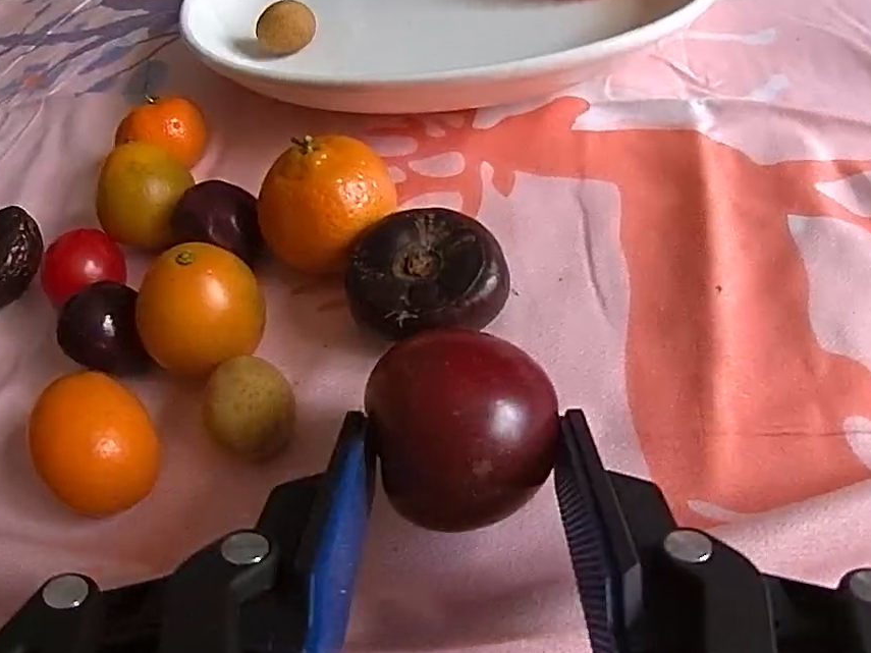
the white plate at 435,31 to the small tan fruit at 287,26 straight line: 2.5 inches
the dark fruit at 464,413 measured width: 1.3 inches
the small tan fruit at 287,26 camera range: 9.4 inches
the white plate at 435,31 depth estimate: 10.2 inches
